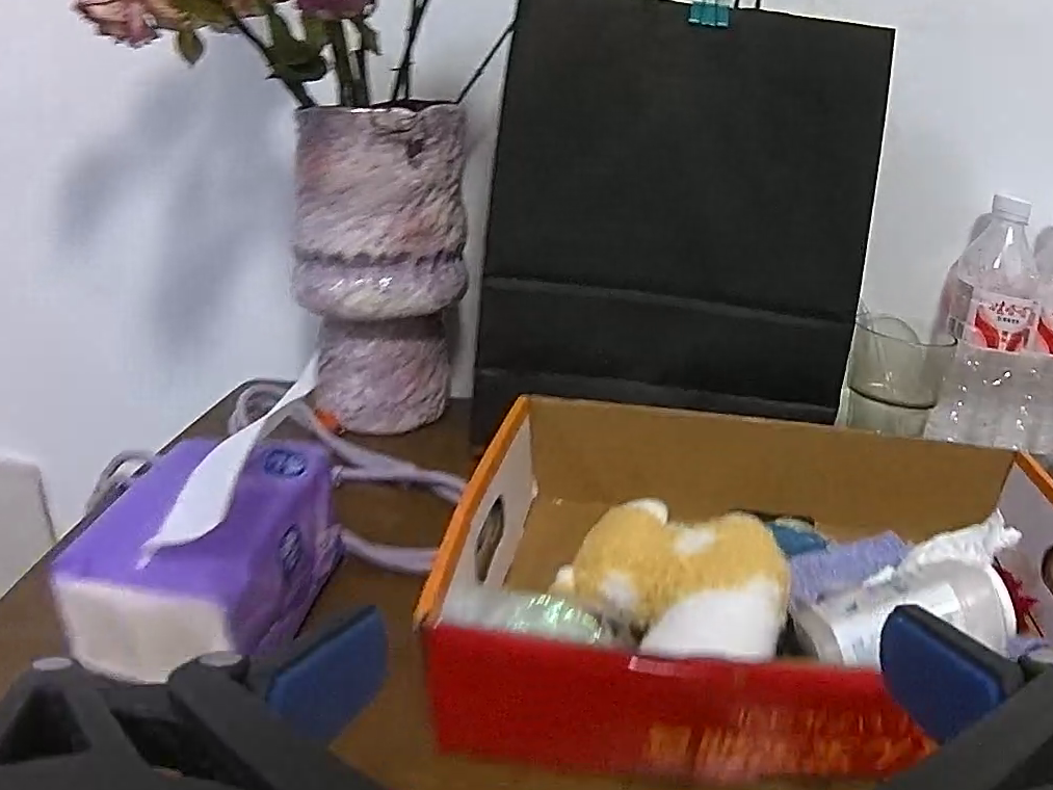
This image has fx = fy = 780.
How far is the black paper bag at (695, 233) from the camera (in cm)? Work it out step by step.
Real size ≈ 24.9 cm
Edge pixels: (489, 209), (864, 254)
Size in pixels = √((864 − 489)² + (254 − 209)²) = 378 px
Distance from the camera = focal length × real size ÷ size in pixels = 780 × 24.9 ÷ 378 = 51.4 cm
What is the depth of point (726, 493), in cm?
49.4
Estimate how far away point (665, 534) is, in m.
0.358
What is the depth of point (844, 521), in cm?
49.8
